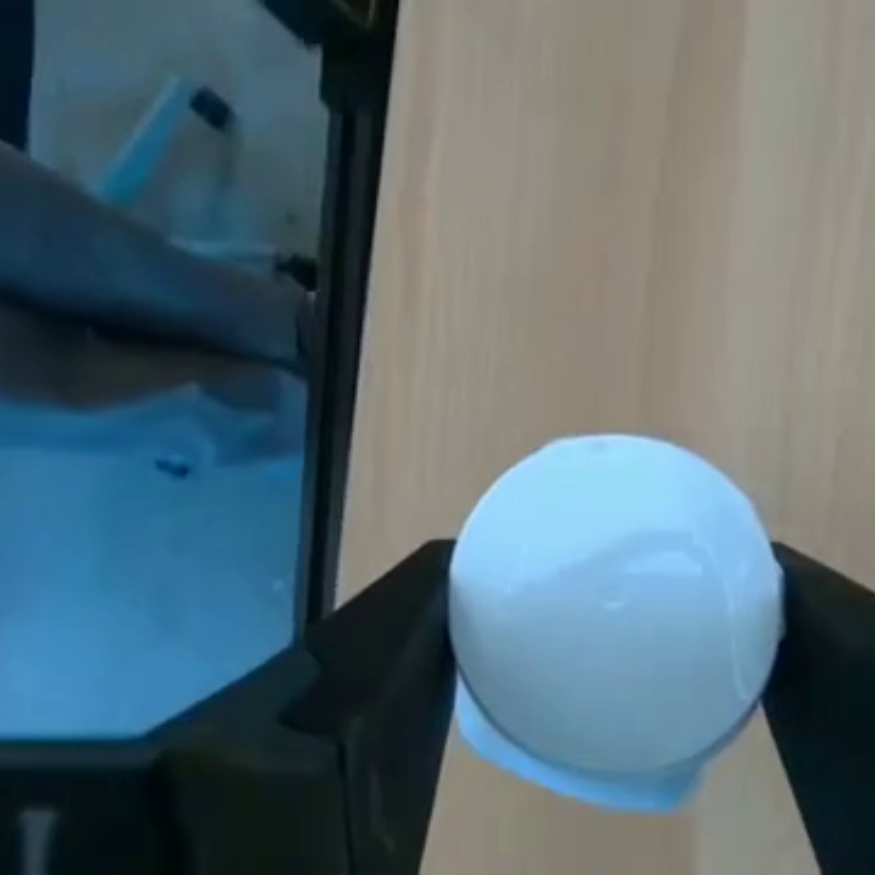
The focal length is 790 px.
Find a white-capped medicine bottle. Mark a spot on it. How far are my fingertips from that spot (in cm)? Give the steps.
Where the fingertips would meet: pixel (614, 572), depth ~ 10.9 cm
White-capped medicine bottle: pixel (613, 606), depth ~ 8.6 cm
Ahead = object depth - fingertip depth = 8.6 - 10.9 = -2.3 cm
Right of the fingertips ~ -0.2 cm
Down from the fingertips ~ 0.0 cm
Distance = sqrt(ahead**2 + right**2 + down**2) = sqrt((-2.3)**2 + (-0.2)**2 + 0.0**2) = 2.3 cm
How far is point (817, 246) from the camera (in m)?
0.20
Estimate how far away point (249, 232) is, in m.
1.33
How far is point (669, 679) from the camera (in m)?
0.08
